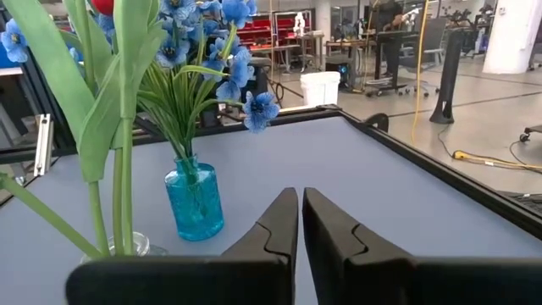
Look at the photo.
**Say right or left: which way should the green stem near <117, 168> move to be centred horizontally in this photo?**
right

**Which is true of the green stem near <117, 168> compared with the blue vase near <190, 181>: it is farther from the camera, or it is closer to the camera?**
closer

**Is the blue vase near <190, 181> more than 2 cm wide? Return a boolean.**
true

